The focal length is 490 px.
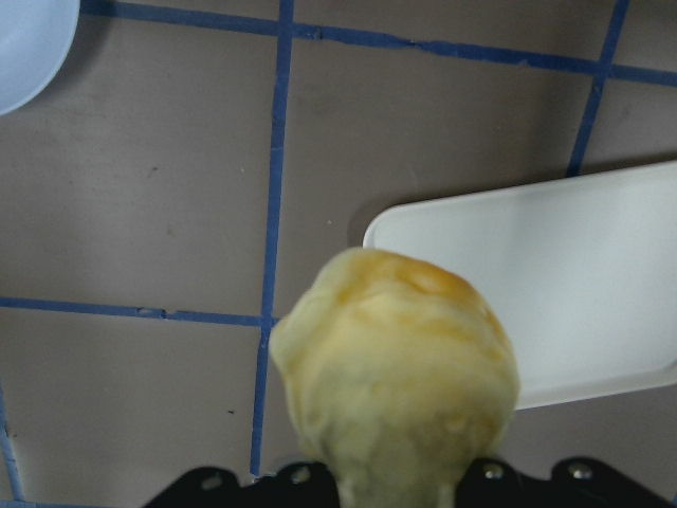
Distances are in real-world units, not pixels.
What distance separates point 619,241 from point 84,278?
454 millimetres

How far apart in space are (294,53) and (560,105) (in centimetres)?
20.4

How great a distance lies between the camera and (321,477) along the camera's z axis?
111 mm

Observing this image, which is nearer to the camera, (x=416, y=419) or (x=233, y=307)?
(x=416, y=419)

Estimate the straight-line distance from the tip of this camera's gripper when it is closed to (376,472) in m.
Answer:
0.036

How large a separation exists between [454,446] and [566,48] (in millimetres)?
335

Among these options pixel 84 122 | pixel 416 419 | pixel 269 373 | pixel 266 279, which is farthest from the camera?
pixel 269 373

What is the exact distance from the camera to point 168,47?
0.347 metres

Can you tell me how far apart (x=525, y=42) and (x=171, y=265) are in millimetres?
324

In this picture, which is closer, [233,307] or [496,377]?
[496,377]

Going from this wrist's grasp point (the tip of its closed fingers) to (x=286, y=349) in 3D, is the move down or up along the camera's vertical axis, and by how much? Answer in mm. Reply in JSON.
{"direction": "up", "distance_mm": 27}

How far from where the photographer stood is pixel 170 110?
1.193 feet

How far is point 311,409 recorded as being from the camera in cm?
14.0

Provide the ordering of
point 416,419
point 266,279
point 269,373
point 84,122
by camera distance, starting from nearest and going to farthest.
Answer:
point 416,419 → point 84,122 → point 266,279 → point 269,373

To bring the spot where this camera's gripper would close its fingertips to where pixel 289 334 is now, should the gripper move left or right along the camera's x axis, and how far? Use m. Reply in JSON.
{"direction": "left", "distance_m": 0.029}

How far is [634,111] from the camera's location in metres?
0.380

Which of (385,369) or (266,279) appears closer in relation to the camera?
(385,369)

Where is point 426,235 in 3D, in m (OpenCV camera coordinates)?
(0.071, -0.015, 0.408)

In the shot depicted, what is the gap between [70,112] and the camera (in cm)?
36.1

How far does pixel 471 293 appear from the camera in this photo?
165mm

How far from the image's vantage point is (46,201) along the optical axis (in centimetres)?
38.6

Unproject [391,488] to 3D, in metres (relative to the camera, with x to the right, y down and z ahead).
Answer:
(0.013, 0.059, 0.123)

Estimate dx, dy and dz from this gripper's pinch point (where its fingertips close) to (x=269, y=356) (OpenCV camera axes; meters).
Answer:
(-0.077, 0.036, 0.291)

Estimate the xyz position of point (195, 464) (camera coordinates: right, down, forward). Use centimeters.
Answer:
(-14.7, 21.2, 49.7)

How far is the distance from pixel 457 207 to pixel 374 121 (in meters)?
0.097

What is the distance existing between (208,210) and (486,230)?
22.7 cm

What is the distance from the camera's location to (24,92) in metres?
0.334
